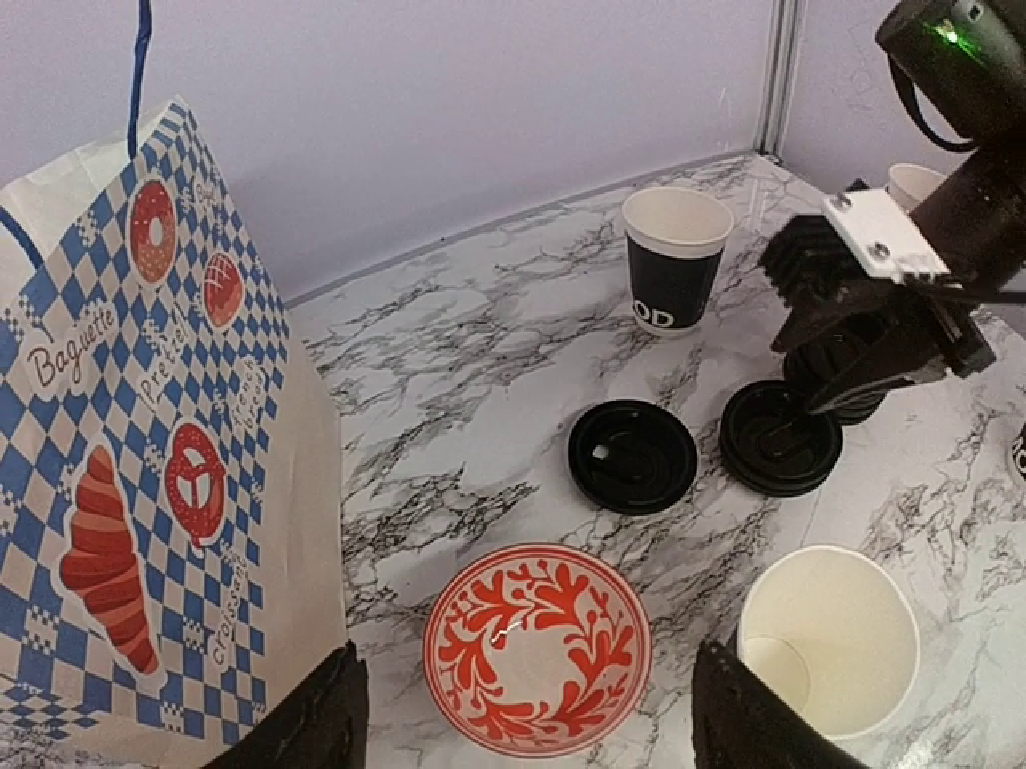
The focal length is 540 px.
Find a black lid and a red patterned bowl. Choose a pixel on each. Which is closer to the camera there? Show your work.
Black lid: at (632, 455), depth ≈ 37.6 cm
Red patterned bowl: at (539, 636), depth ≈ 29.3 cm
Compare the depths: 29.3 < 37.6
Answer: red patterned bowl
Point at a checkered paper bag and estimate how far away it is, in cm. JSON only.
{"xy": [172, 551], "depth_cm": 17.0}
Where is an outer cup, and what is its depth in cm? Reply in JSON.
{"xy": [678, 228], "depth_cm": 41.6}
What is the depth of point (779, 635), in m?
0.283
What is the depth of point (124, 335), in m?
0.164
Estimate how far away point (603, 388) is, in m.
0.431
